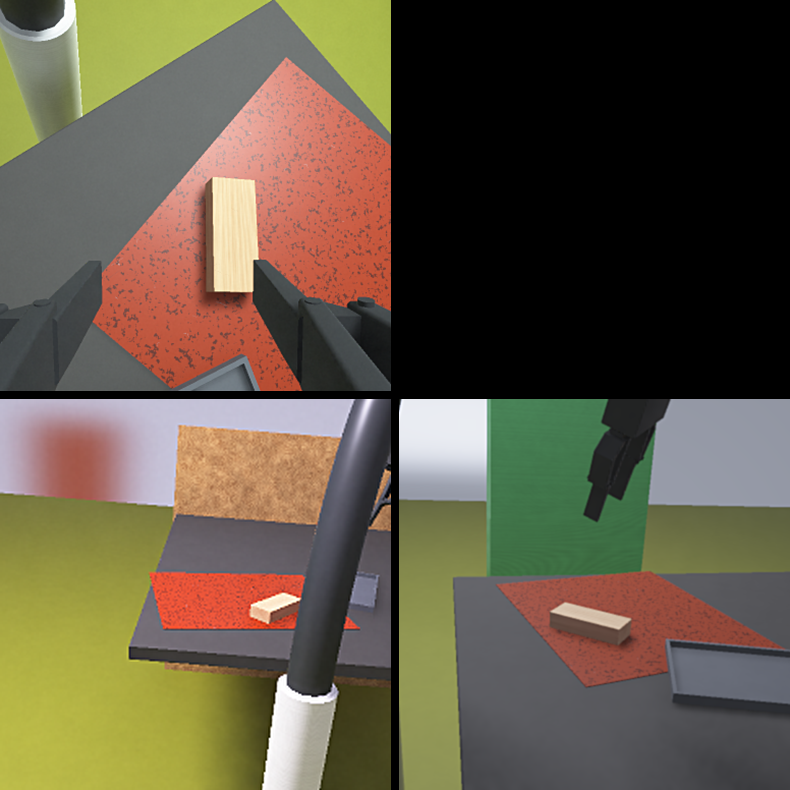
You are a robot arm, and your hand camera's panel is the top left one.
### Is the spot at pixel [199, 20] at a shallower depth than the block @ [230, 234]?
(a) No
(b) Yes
(a) No

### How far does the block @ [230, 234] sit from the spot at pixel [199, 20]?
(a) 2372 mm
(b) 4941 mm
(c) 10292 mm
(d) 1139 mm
(d) 1139 mm

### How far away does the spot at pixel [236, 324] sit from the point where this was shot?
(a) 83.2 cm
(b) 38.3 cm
(b) 38.3 cm

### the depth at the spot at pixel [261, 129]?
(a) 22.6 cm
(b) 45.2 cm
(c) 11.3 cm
(b) 45.2 cm

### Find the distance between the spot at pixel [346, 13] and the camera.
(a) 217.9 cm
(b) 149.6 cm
(b) 149.6 cm

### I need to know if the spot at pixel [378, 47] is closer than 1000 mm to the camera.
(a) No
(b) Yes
(a) No

